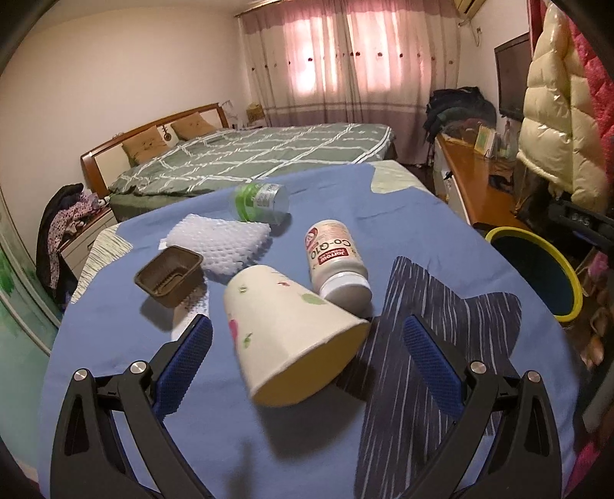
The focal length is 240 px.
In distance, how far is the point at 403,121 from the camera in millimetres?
2330

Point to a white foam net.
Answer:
[223,242]

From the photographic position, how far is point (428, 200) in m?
0.32

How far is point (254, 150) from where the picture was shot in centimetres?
156.3

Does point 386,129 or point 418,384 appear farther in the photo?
point 386,129

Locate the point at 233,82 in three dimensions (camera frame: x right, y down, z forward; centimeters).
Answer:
(-103.1, -245.4, 263.7)

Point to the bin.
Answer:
(537, 268)

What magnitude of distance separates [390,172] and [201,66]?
10.380 feet

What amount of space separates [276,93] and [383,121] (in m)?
1.55

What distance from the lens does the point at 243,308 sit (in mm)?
144

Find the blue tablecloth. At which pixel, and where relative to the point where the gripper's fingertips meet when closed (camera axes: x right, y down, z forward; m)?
[441,230], offset (0.176, -0.064, 0.136)

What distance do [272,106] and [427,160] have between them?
2241 mm

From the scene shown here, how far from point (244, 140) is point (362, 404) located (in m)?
2.25

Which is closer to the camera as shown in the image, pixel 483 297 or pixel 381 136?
pixel 483 297

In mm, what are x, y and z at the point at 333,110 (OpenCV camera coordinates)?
(372, -1856, 2665)

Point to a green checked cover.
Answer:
[261,157]

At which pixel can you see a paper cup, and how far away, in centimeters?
[284, 330], 12.2 centimeters

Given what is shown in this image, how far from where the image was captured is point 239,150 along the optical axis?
1653mm

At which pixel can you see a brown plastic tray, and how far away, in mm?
(169, 274), 254 mm

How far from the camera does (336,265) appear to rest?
0.584ft

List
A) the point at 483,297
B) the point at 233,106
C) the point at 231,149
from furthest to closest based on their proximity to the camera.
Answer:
the point at 233,106
the point at 231,149
the point at 483,297

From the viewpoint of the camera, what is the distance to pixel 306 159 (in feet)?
3.81

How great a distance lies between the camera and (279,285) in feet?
0.51
